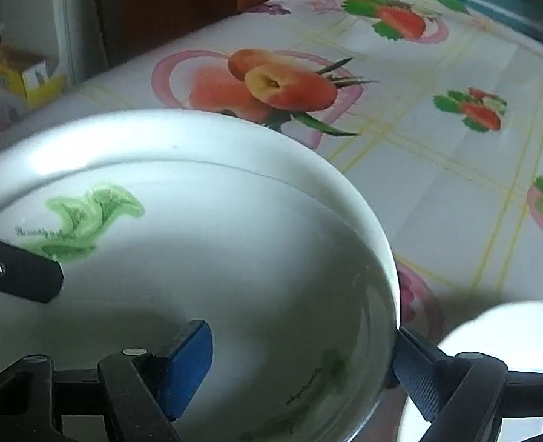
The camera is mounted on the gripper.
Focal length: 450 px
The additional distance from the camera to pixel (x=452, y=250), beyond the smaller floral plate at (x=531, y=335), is 6 centimetres.
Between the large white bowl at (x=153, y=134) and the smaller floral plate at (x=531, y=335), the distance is 20 centimetres.
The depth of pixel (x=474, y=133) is 35 centimetres.
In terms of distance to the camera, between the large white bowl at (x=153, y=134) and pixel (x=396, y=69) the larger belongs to pixel (x=396, y=69).
